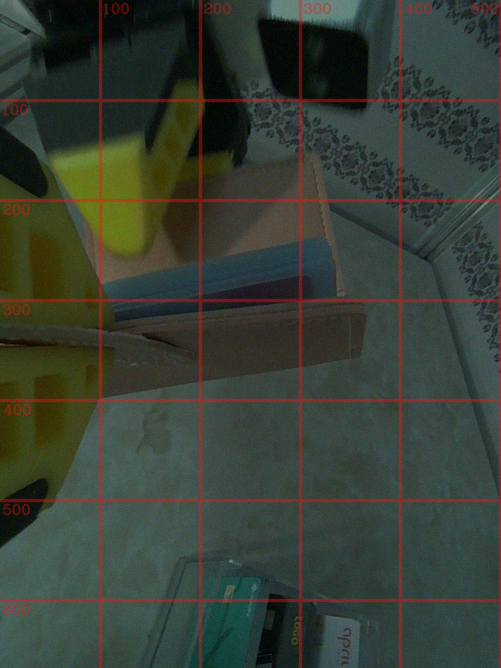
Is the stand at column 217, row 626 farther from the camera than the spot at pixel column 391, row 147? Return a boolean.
false
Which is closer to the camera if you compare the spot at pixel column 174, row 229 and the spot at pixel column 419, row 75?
the spot at pixel column 174, row 229
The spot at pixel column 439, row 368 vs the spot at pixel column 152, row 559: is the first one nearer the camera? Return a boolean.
false
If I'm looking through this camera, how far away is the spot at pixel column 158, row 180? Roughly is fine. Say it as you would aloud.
six inches
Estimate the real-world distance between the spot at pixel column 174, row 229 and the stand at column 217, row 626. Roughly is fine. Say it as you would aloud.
ten inches
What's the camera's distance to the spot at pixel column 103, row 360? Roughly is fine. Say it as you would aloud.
three inches
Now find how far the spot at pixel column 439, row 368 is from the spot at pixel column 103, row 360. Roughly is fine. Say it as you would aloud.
twenty-four inches
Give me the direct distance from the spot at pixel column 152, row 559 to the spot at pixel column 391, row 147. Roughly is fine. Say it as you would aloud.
twenty-eight inches
